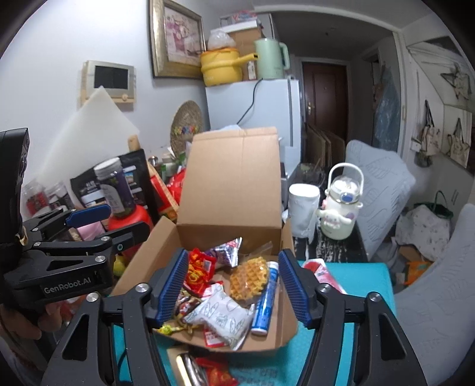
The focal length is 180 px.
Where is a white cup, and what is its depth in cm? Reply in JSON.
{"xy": [303, 208], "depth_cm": 41.5}
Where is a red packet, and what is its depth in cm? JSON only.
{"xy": [199, 272], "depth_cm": 34.9}
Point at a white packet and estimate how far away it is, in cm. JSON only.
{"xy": [221, 315], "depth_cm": 24.5}
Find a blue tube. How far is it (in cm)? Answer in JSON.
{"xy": [266, 300], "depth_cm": 28.2}
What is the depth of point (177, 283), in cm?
9.6
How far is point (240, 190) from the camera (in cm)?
39.5
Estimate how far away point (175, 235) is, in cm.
39.3
